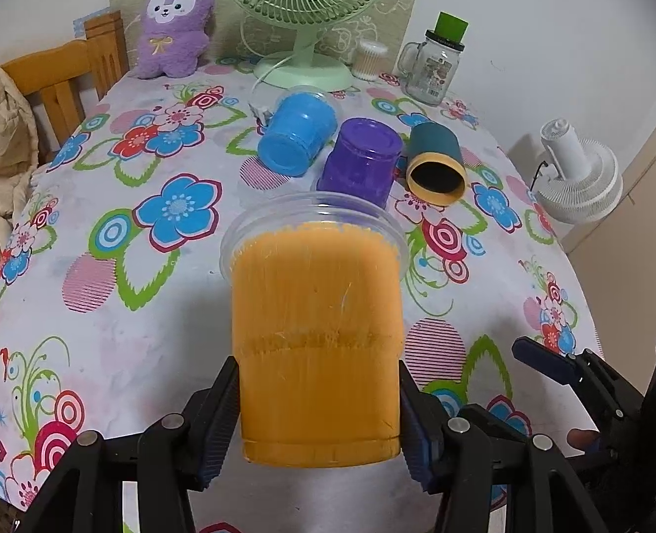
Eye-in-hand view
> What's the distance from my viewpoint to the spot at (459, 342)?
The depth of the spot at (459, 342) is 23.2 cm.
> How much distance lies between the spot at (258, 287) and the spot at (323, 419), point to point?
Taking depth into account, the spot at (258, 287) and the spot at (323, 419) are 4.3 cm apart.
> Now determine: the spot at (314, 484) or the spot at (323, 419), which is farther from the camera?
Seen from the camera, of the spot at (314, 484) and the spot at (323, 419) the further one is the spot at (314, 484).
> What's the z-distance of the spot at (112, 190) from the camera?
The spot at (112, 190) appears at a camera distance of 25.0 cm.
